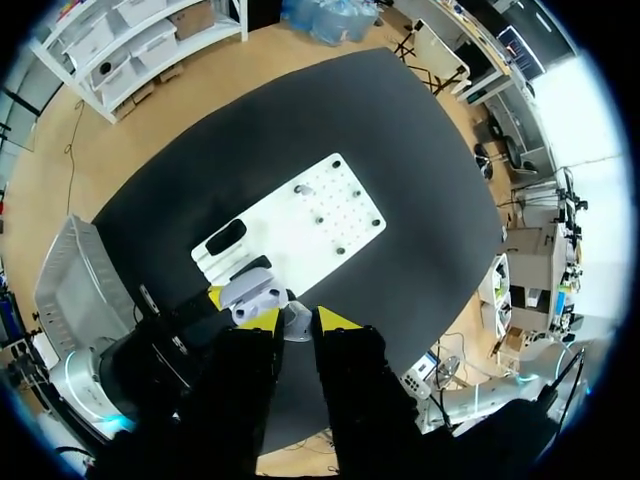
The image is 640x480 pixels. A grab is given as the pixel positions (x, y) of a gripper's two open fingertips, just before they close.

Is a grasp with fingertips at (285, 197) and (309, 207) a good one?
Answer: No

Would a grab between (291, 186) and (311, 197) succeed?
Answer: Yes

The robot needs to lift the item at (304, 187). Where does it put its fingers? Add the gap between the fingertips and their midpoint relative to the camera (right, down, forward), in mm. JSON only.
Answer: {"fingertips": [[295, 201], [306, 182]], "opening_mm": 34, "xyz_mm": [-9, -64, 322]}

